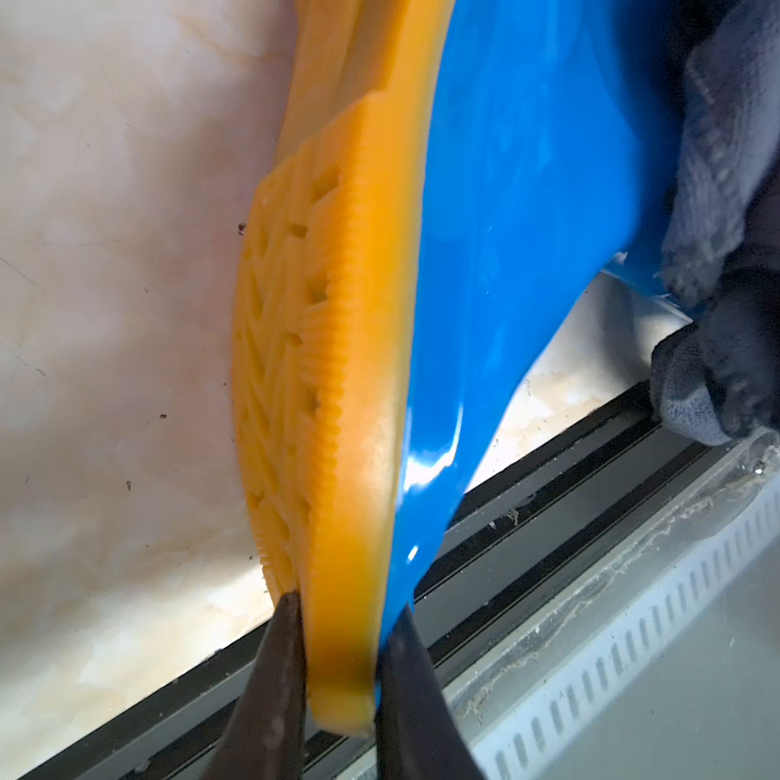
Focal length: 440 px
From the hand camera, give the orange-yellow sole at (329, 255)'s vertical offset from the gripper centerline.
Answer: up 0.074 m
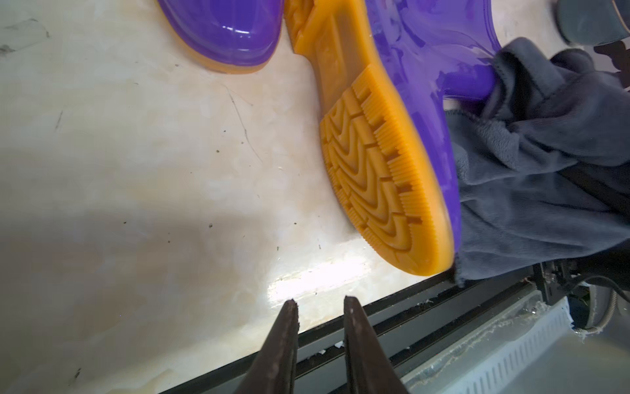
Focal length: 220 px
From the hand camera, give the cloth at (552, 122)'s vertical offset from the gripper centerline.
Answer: up 0.054 m
